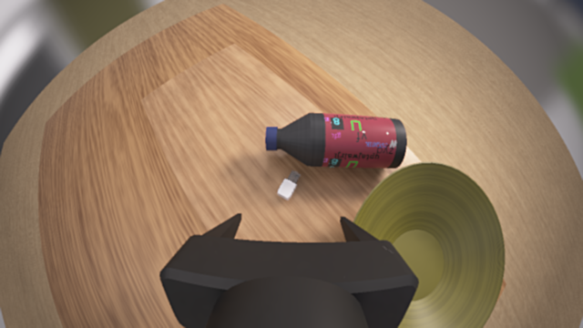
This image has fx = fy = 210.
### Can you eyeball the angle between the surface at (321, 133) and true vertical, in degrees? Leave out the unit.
71

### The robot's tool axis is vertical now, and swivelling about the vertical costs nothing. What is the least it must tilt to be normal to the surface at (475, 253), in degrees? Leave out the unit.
40

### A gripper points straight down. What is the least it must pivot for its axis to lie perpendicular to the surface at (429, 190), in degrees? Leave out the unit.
41

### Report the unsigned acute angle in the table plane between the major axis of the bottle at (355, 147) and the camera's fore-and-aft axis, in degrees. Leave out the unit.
89

